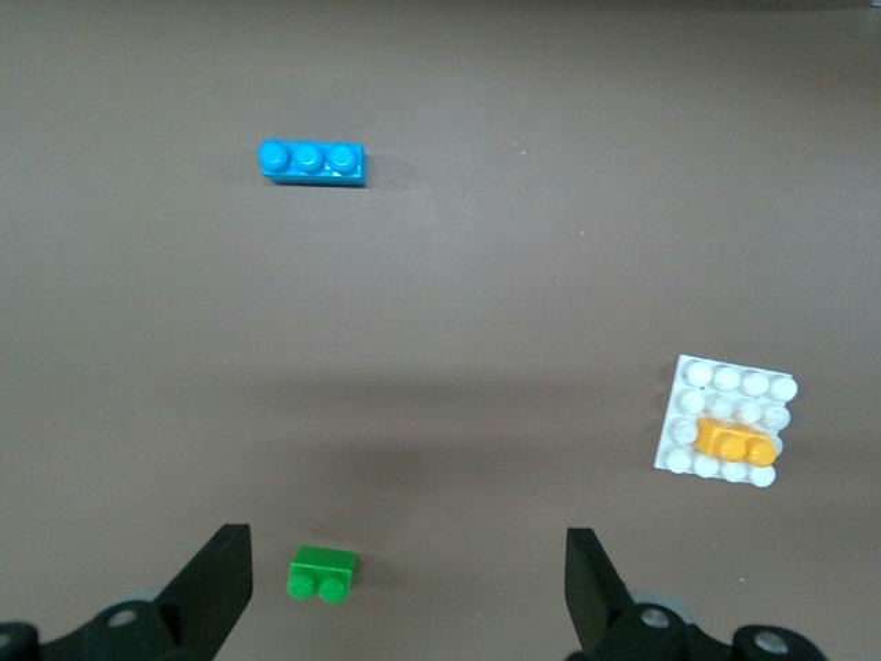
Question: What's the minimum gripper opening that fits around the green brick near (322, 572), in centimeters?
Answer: 6.6

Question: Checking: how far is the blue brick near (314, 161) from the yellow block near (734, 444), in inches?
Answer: 19.5

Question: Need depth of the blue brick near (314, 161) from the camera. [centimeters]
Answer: 49.1

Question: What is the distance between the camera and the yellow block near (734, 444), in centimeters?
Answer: 53.5

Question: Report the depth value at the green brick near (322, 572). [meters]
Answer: 0.544

